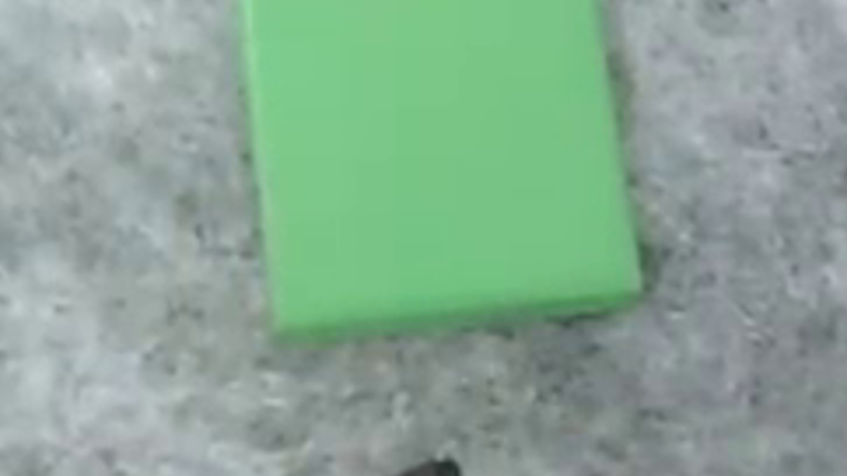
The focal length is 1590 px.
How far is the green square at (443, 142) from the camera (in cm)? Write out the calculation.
True size ≈ 3.7 cm
Edge pixels: (252, 161), (621, 125)
Apparent size = √((621 - 252)² + (161 - 125)²) = 371 px
Distance from the camera = focal length · true size / apparent size = 1590 · 3.7 / 371 = 15.9 cm
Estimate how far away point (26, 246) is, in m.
0.155
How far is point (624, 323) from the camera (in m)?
0.163
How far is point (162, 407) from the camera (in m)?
0.153
